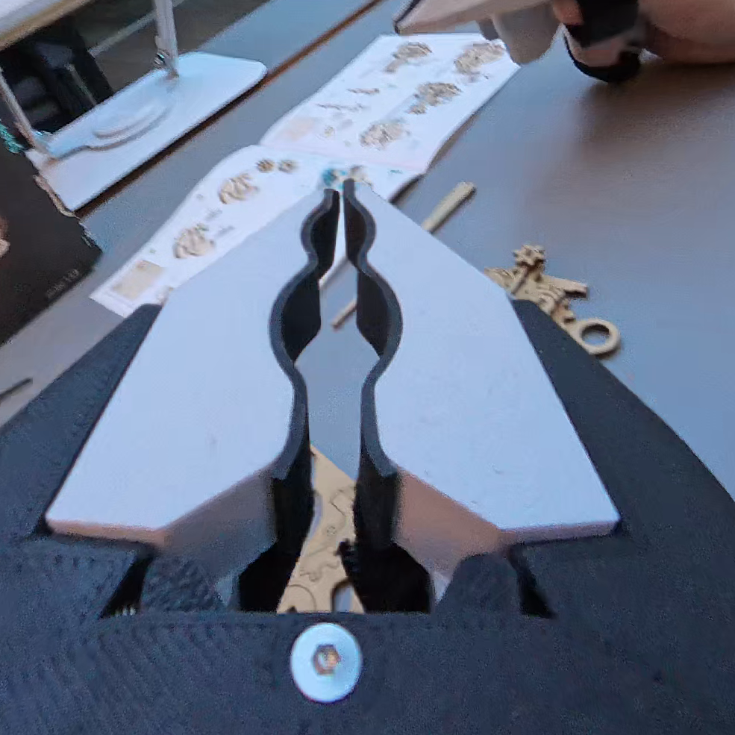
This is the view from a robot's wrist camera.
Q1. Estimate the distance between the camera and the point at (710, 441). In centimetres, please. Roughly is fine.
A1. I'd estimate 19 centimetres.

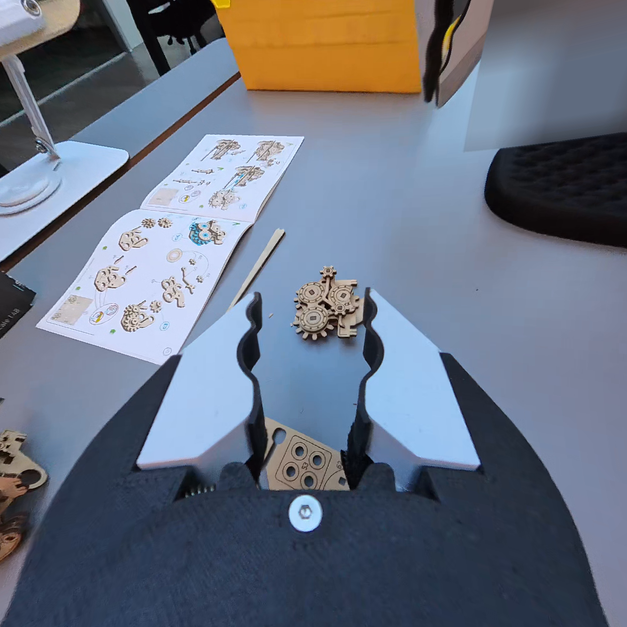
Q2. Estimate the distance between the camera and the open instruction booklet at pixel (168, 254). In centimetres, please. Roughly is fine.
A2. I'd estimate 26 centimetres.

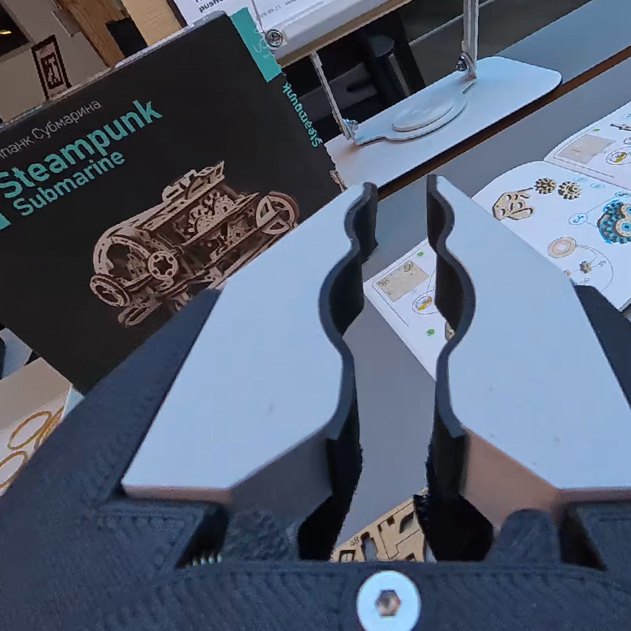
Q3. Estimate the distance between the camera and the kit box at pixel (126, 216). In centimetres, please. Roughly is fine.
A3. I'd estimate 31 centimetres.

